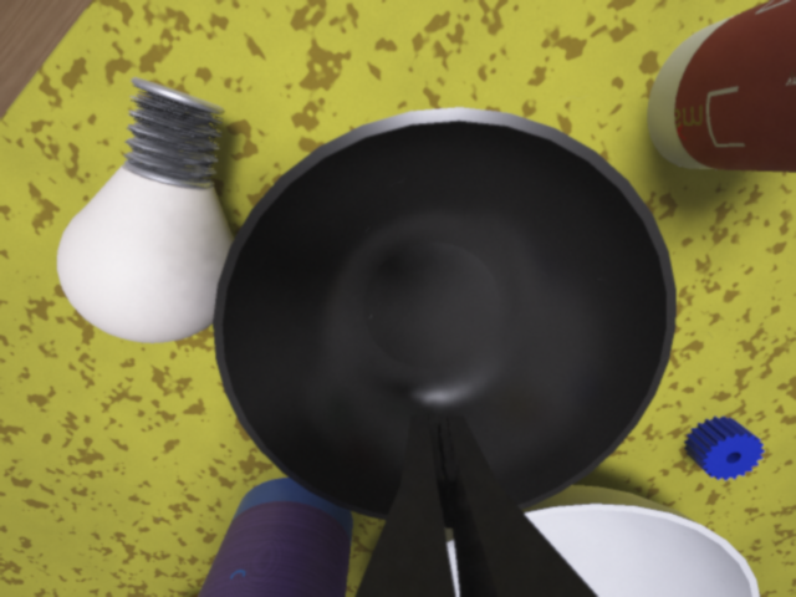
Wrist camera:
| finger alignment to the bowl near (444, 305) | right by 0.9 centimetres and up by 1.6 centimetres |
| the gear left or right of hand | right |
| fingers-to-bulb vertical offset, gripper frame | up by 5.7 centimetres |
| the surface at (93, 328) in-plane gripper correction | left by 15.1 centimetres and up by 0.3 centimetres |
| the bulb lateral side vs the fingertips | left |
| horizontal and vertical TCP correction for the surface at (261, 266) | left by 5.7 centimetres and up by 4.2 centimetres |
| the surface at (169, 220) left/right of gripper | left |
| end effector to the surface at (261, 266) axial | 3.3 centimetres |
